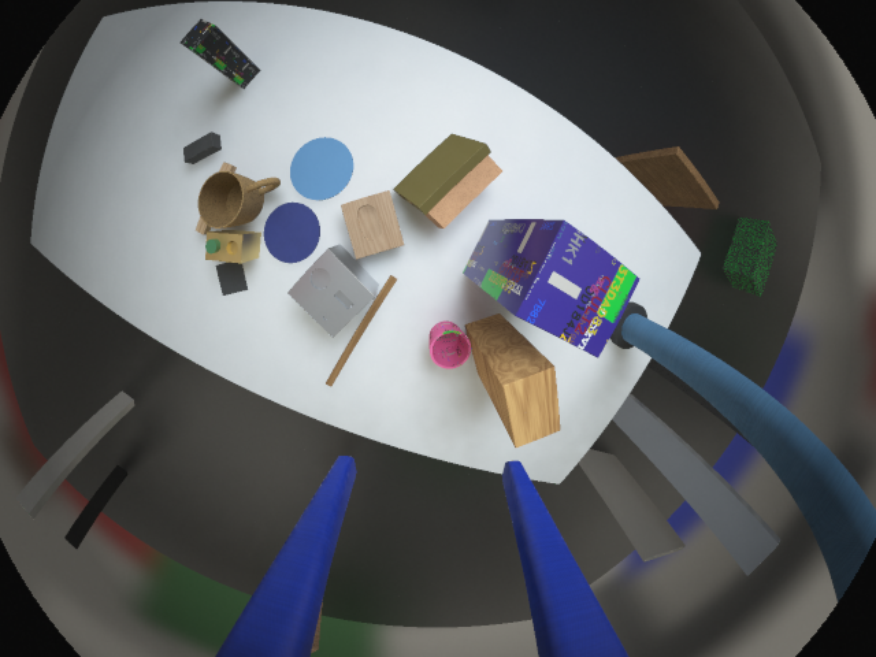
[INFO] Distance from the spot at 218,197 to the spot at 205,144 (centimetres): 9.1cm
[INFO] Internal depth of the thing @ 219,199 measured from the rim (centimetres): 6.9cm
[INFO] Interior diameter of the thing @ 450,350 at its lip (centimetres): 5.1cm
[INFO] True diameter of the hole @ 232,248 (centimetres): 1.9cm
